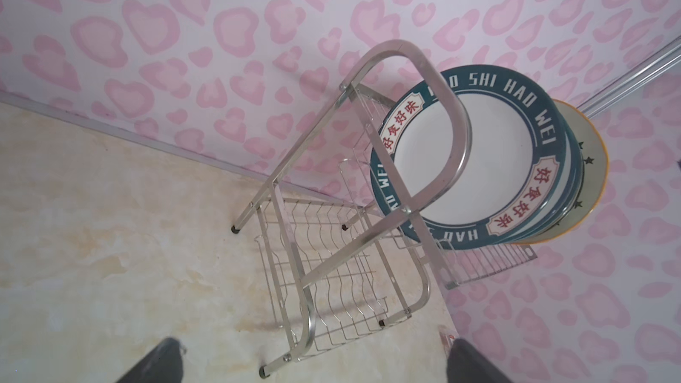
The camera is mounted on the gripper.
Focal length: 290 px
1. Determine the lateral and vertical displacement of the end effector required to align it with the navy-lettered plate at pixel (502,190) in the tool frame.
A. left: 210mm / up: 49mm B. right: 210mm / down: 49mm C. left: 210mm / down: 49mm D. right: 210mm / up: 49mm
B.
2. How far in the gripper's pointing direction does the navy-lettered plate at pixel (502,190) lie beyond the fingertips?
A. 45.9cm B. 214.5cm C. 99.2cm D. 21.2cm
D.
